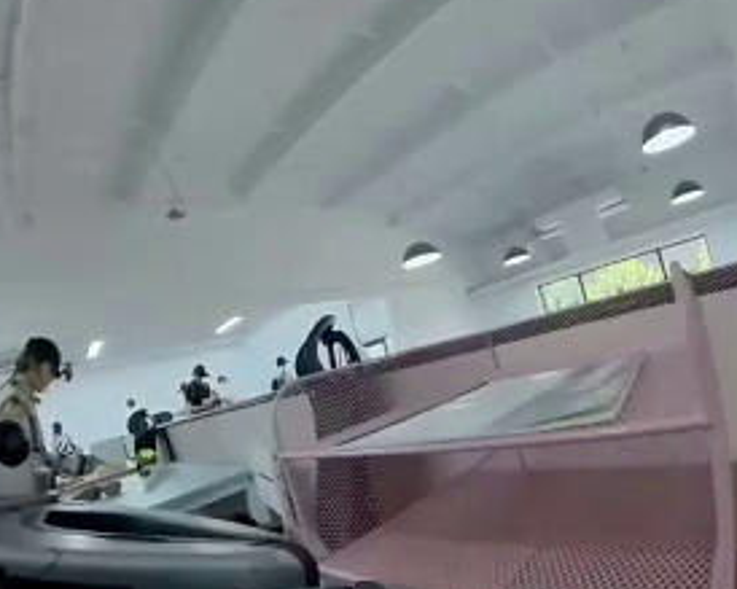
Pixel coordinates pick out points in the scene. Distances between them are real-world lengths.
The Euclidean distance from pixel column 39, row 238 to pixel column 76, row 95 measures 1.78 m.
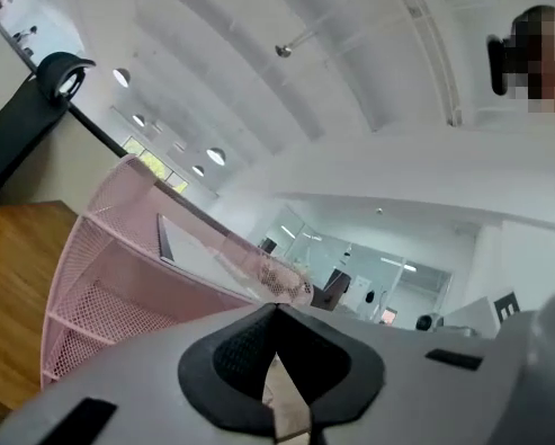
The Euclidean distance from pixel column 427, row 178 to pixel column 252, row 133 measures 4.00 m.
